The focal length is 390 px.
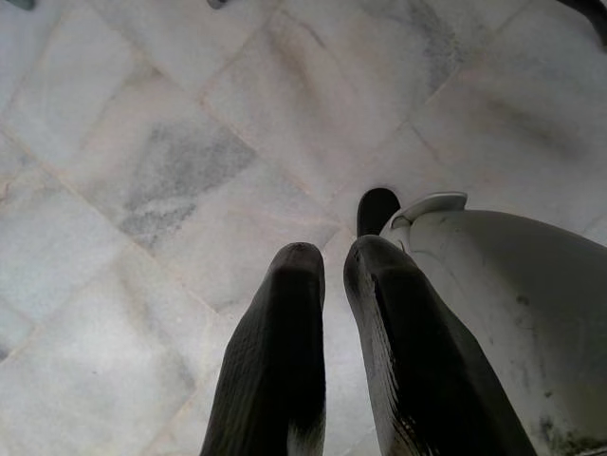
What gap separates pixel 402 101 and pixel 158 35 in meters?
0.413

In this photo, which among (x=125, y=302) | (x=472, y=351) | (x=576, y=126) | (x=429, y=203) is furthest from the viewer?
(x=125, y=302)

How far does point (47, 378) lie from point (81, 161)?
1.294 ft

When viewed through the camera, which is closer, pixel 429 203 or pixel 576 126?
pixel 429 203

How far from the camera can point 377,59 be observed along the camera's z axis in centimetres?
61.3

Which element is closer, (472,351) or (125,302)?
(472,351)

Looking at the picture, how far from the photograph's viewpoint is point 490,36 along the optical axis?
603mm

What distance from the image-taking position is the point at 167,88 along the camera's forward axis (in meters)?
0.638

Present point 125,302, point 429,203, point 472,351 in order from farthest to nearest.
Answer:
1. point 125,302
2. point 429,203
3. point 472,351

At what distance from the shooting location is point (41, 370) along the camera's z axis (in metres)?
0.689

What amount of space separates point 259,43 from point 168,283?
427 millimetres

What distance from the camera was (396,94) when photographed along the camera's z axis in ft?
2.012

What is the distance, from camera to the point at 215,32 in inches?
24.72

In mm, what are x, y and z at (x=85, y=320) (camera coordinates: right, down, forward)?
(-391, 167, 676)

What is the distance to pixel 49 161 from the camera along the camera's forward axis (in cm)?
66.1

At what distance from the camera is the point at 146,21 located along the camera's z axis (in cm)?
63.4

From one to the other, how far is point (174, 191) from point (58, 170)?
0.208m

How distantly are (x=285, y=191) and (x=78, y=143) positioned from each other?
0.364m

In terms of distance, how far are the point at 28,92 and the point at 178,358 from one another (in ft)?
1.708

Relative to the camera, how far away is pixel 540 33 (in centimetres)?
59.9

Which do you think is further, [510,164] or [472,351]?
[510,164]

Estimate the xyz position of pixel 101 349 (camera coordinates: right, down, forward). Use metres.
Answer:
(-0.366, 0.218, 0.678)

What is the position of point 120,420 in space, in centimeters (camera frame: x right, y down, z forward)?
(-33.4, 34.7, 68.4)
